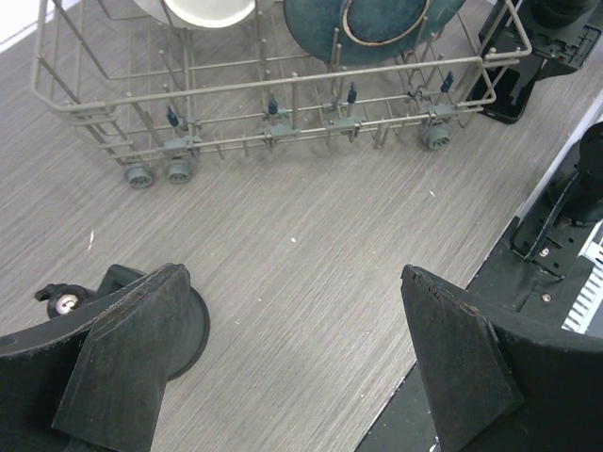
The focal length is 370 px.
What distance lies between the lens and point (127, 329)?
97 mm

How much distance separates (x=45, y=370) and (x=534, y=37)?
21.32 inches

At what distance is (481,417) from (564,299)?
42.3 centimetres

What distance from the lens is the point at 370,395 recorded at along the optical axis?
384mm

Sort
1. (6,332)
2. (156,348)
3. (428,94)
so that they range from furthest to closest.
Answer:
(428,94), (6,332), (156,348)

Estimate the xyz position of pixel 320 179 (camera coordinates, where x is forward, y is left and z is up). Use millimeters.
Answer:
(471, -23, 62)

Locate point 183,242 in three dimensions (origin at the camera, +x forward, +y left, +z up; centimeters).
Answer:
(43.8, 14.1, -1.7)

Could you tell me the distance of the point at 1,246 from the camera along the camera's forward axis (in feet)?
1.413

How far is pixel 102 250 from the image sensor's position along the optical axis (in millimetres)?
432

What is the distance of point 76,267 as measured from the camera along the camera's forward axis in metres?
0.424

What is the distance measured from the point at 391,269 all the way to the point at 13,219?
45.7 cm

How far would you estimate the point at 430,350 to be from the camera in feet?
0.392

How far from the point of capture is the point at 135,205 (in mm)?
453

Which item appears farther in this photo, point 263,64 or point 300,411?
point 263,64

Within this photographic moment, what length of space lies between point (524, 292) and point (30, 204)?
0.600 meters

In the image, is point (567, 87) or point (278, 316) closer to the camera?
point (278, 316)

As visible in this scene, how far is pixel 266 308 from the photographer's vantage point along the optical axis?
41.3 centimetres
